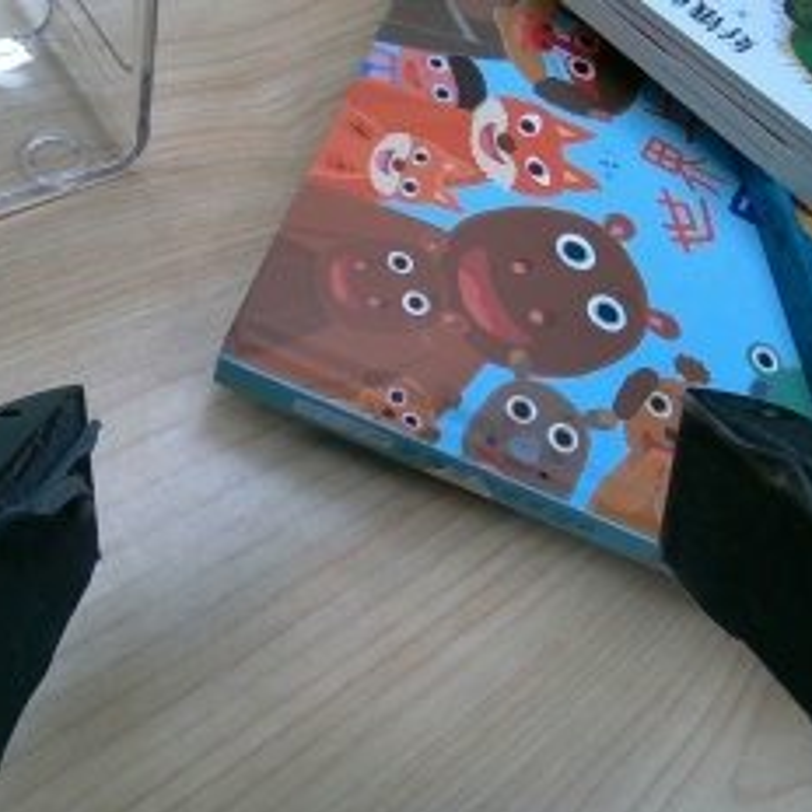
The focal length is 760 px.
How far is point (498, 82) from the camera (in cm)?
18.4
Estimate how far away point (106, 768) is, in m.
0.126
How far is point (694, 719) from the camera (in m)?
0.150
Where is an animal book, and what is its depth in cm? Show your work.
Location: (512, 285)
Edge pixels: (315, 160), (807, 398)
Size in pixels = sqrt((807 - 315)**2 + (398 - 160)**2) = 547 px
Real size ~ 11.8 cm
Distance = focal length * real size / size in pixels = 760 * 11.8 / 547 = 16.4 cm
